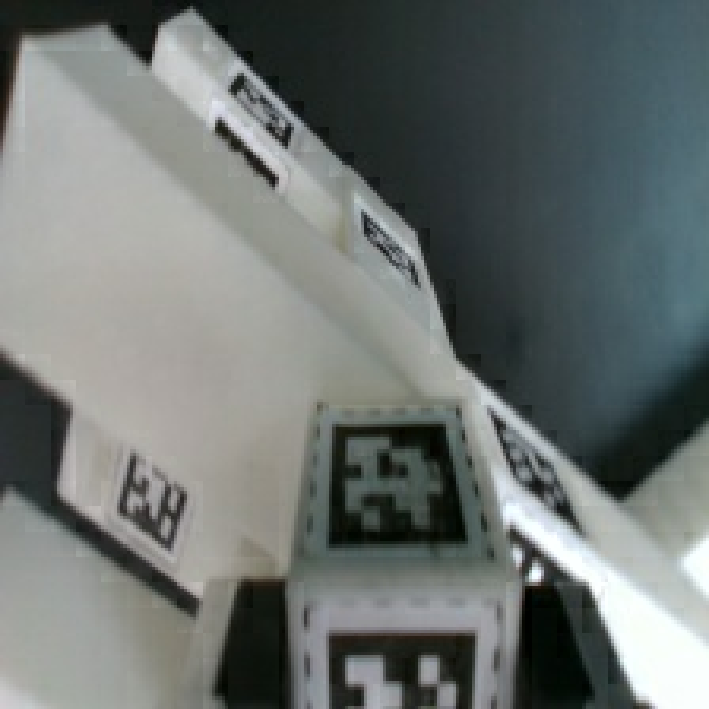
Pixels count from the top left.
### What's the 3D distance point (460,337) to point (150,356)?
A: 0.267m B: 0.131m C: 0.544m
B

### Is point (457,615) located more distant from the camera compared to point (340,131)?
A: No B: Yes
A

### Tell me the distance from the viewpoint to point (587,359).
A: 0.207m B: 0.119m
A

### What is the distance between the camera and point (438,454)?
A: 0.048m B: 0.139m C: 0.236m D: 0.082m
D

